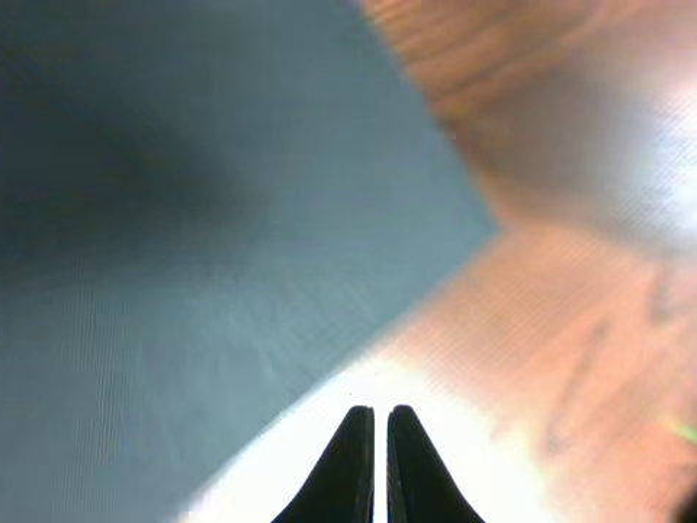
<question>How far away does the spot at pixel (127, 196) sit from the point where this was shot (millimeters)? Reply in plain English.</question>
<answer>The camera sees the spot at pixel (127, 196) at a depth of 155 mm.</answer>
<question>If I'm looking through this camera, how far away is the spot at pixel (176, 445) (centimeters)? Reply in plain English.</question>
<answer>Along the camera's viewing axis, the spot at pixel (176, 445) is 16.5 cm out.</answer>
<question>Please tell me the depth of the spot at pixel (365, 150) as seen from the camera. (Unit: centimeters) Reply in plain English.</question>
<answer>The camera sees the spot at pixel (365, 150) at a depth of 17.9 cm.</answer>
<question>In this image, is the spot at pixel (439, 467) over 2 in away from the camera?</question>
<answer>Yes</answer>
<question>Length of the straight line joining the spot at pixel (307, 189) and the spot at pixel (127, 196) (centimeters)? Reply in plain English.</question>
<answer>From the spot at pixel (307, 189) to the spot at pixel (127, 196) it is 5.9 cm.</answer>
